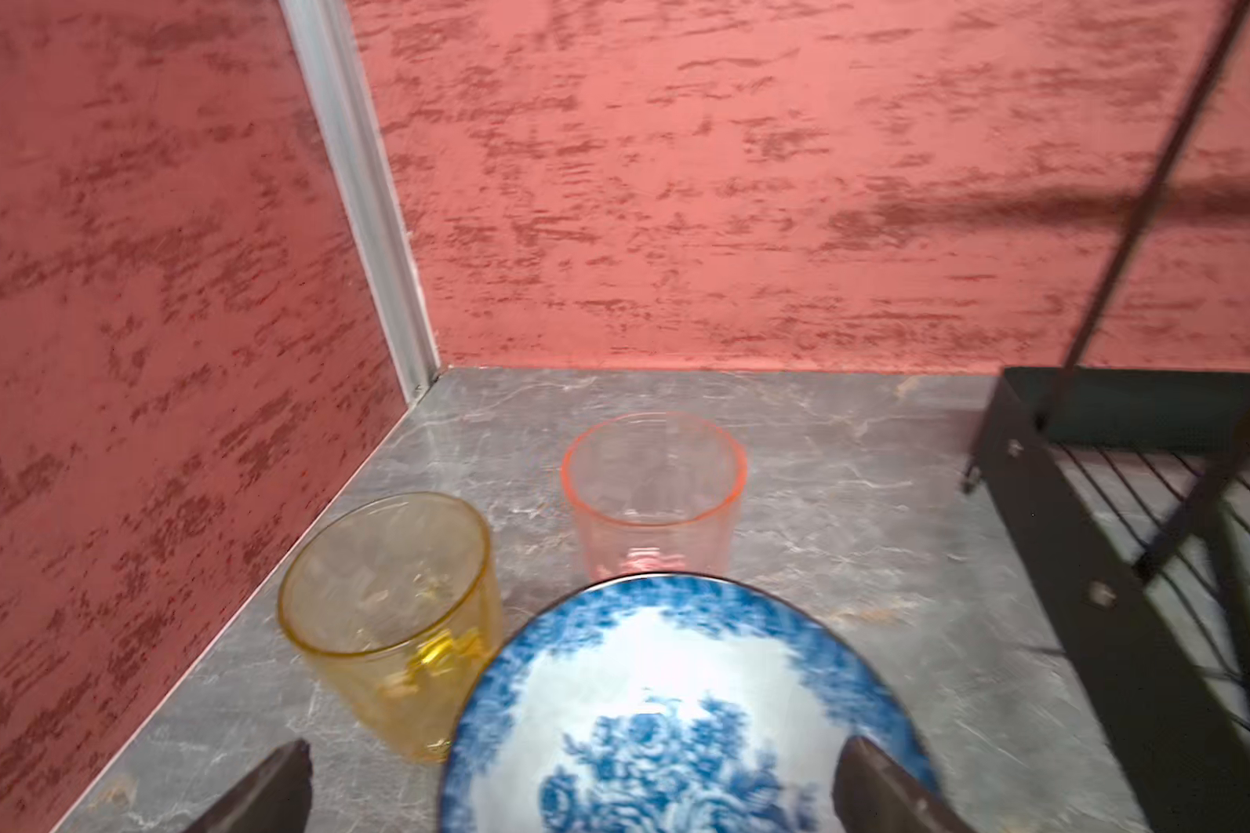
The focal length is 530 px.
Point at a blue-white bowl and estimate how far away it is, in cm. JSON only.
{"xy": [659, 720], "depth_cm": 17.5}
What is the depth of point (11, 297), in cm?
25.4
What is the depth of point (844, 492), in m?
0.345
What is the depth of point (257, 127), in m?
0.380
